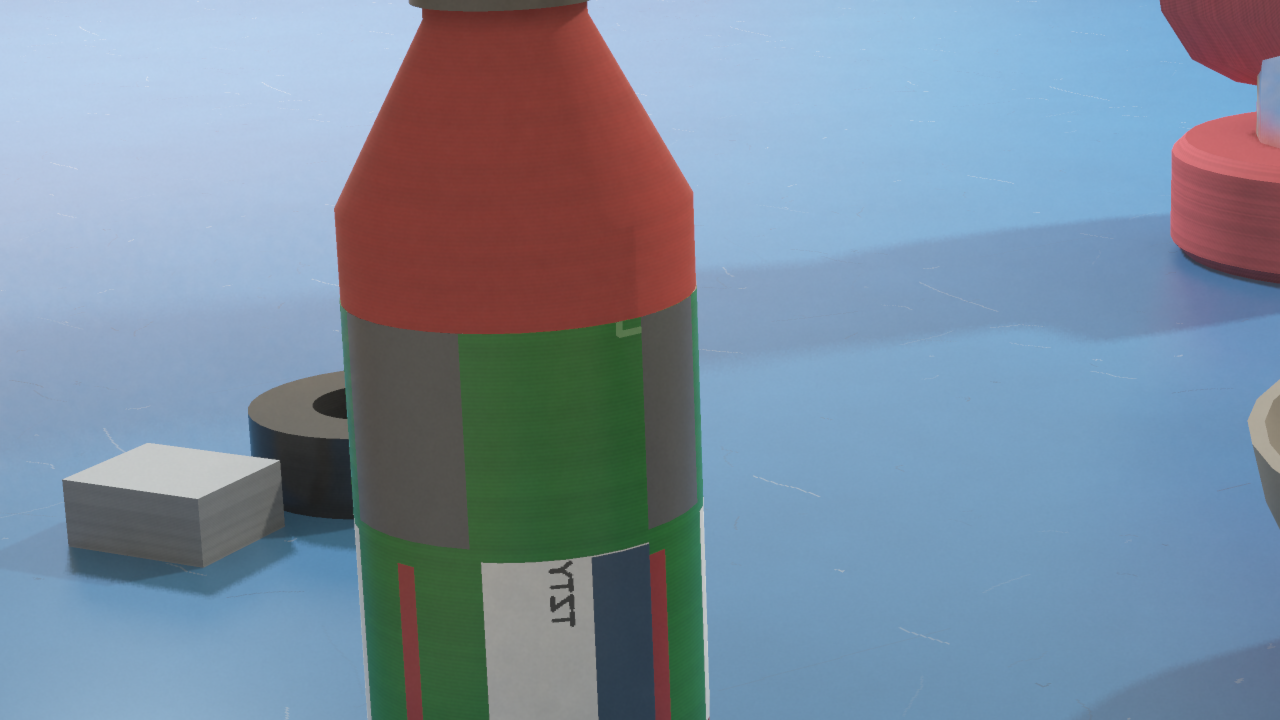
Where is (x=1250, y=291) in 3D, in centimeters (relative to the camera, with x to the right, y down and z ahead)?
(17.8, -2.0, 77.9)

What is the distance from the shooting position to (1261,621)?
52.1cm

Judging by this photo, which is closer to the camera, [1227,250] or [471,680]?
[471,680]

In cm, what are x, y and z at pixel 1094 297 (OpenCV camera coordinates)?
(13.3, -1.8, 77.9)

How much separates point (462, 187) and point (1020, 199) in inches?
21.28

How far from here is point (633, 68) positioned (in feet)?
4.05

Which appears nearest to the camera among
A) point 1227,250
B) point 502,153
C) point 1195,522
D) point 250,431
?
point 502,153

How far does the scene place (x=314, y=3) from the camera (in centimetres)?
151.2

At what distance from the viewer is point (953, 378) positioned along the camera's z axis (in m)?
0.70

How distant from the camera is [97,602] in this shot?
555mm

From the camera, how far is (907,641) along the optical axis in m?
0.52

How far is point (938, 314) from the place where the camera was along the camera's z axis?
766 millimetres

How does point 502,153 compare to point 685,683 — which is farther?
point 685,683

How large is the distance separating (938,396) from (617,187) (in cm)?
29.0

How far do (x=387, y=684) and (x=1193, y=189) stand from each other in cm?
44.2

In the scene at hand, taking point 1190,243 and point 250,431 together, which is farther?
point 1190,243

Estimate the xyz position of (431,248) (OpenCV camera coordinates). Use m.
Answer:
(-0.031, -0.017, 0.402)

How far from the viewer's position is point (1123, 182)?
3.083 feet

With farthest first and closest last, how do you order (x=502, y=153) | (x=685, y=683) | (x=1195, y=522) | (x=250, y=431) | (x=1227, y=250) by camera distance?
(x=1227, y=250) → (x=250, y=431) → (x=1195, y=522) → (x=685, y=683) → (x=502, y=153)

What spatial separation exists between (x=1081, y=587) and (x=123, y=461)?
0.704 ft

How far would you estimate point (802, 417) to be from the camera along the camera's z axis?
669 millimetres

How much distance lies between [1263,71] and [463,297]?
0.47 metres

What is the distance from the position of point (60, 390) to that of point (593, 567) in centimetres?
34.0
